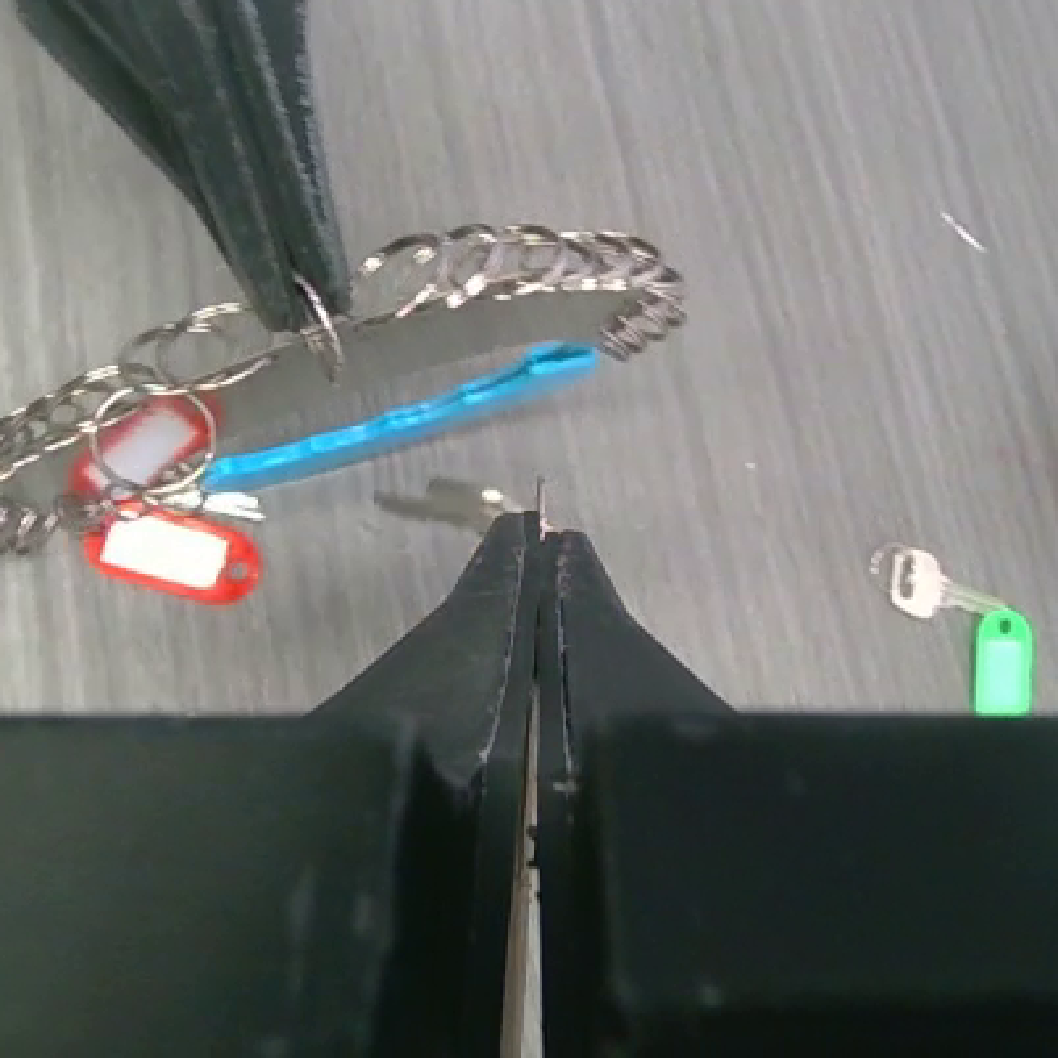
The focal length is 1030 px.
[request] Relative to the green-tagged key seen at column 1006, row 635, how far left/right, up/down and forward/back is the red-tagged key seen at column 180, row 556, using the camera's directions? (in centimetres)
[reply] 27.2 cm left; 3.9 cm up; 8.1 cm back.
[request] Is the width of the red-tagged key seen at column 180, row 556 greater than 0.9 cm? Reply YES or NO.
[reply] YES.
